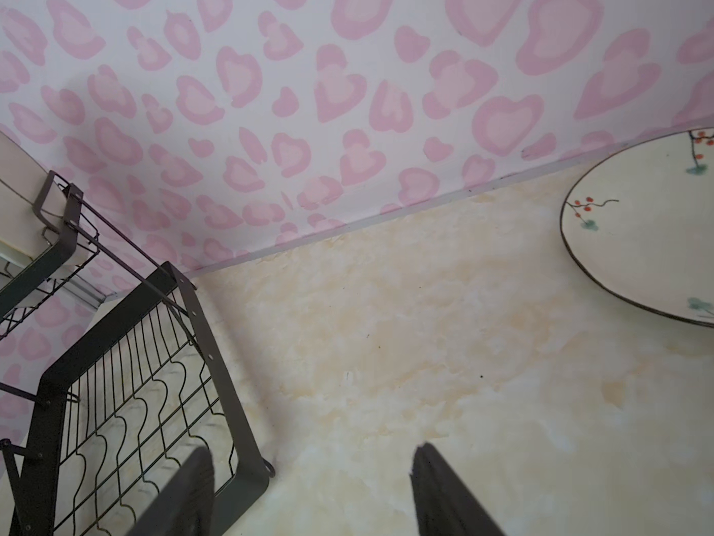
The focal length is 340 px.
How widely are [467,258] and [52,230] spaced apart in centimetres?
43.4

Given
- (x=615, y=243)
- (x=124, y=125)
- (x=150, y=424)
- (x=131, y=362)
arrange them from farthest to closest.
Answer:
1. (x=131, y=362)
2. (x=124, y=125)
3. (x=150, y=424)
4. (x=615, y=243)

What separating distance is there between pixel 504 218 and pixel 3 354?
918 mm

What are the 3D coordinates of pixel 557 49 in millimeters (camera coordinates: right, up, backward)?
(195, 204, -376)

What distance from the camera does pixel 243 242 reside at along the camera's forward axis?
1.959ft

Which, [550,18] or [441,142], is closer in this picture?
[550,18]

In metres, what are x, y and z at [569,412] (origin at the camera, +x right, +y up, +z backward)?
(0.160, -0.104, -0.287)

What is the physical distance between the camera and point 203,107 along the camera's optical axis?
42.6 centimetres

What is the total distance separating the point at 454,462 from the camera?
11.50 inches

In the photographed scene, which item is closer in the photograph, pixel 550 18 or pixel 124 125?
pixel 550 18

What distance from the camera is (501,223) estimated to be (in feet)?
1.374

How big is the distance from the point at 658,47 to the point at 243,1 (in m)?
0.411

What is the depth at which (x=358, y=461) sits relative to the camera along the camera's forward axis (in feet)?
1.043

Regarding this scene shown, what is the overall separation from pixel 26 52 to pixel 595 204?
0.679 m

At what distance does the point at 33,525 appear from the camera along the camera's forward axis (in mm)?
344

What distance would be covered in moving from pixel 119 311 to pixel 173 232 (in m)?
0.158

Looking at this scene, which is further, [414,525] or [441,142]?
[441,142]

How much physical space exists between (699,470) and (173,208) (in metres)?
0.647

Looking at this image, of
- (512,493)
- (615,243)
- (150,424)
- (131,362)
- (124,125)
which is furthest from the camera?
(131,362)

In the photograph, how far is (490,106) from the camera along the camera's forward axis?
418mm

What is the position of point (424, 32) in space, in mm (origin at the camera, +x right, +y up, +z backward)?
(65, 226, -366)

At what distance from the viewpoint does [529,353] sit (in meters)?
0.324

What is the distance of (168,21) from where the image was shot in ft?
1.174
